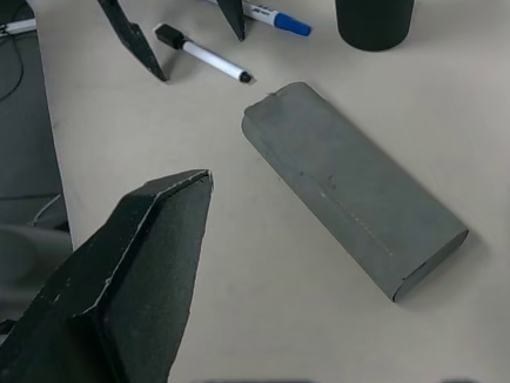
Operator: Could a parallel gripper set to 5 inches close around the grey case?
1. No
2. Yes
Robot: 2
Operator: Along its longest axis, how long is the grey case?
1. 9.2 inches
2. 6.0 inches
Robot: 2
